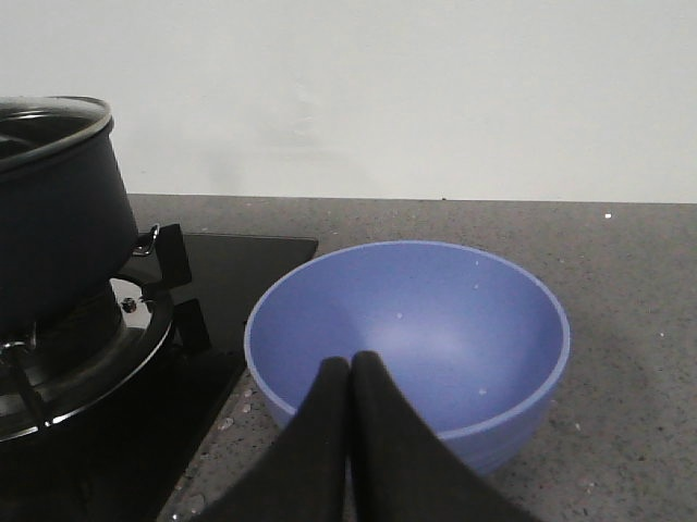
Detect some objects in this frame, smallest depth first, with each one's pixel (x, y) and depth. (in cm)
black cooking pot: [68, 225], 28.5 cm
blue bowl: [477, 345], 30.2 cm
black gas stove: [107, 402], 31.1 cm

